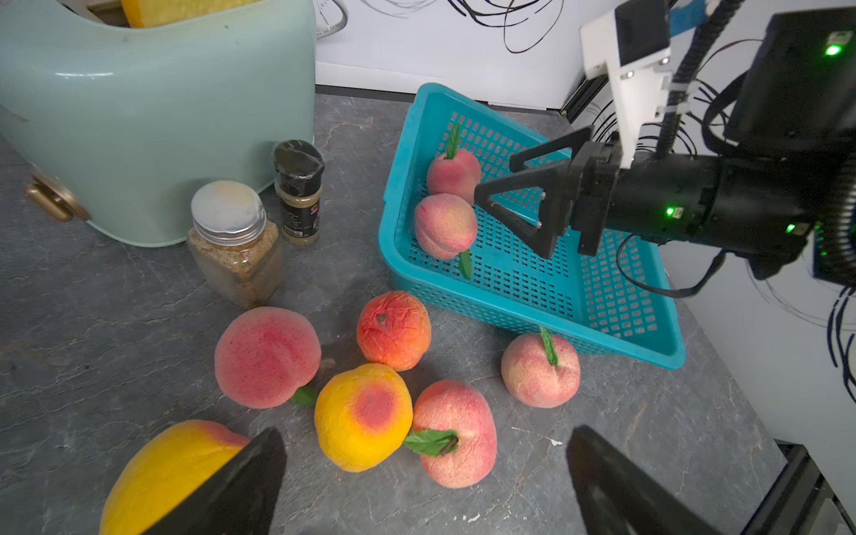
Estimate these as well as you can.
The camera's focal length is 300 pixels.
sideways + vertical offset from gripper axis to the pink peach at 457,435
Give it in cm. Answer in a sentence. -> It's 2.6 cm to the right and 13.6 cm down in the gripper's frame.
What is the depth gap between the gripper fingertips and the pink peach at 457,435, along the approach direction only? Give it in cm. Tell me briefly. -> Approximately 10.0 cm.
